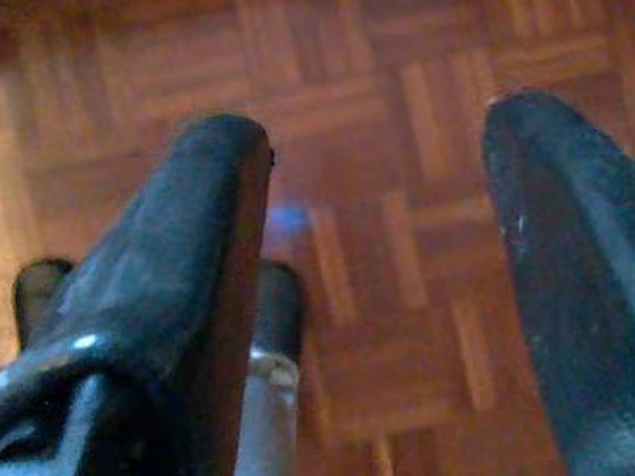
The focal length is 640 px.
<question>Pick the farther one: pixel (196, 163) or pixel (388, 163). Answer in JSON.</question>
<answer>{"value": "pixel (388, 163)"}</answer>
<question>For this image, determine the depth of pixel (528, 117). Measure in inches. Round it. Answer in JSON.</question>
<answer>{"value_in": 3}</answer>
<question>Say the depth of the dark red-brown parquet floor seen at (388, 55). Measure in inches. Round it. Answer in JSON.</question>
<answer>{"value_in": 25}</answer>
<question>Camera-to-pixel (44, 223) range (inches)? Round it. Answer in JSON.</question>
<answer>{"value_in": 27}</answer>
<question>How far is pixel (70, 223) from me, looking through this camera (inches)? Round it. Answer in JSON.</question>
<answer>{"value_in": 27}</answer>
<question>Pixel (478, 449) closer than 60 inches to the lens? Answer in JSON.</question>
<answer>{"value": true}</answer>
<question>Checking: how far is pixel (467, 372) from my camera right now (inches)? Round it. Answer in JSON.</question>
<answer>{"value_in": 27}</answer>
